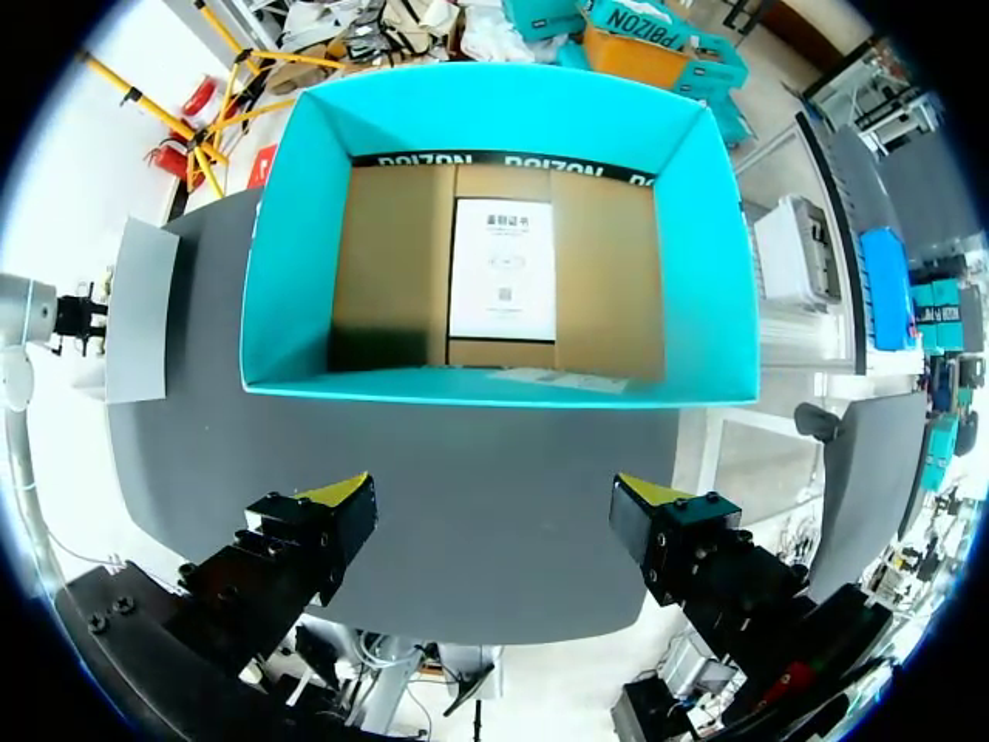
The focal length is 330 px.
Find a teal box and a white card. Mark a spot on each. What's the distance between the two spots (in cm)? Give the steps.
Teal box: at (362, 119), depth ~ 25.0 cm
White card: at (502, 286), depth ~ 34.6 cm
Gap across the image ~ 22.9 cm
Depth gap = 34.6 - 25.0 = 9.6 cm
Total distance = sqrt(gap across the image**2 + depth gap**2) = sqrt(22.9**2 + 9.6**2) = 24.8 cm
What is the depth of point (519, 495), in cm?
35.2
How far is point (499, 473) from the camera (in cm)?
35.2
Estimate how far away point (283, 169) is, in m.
0.203
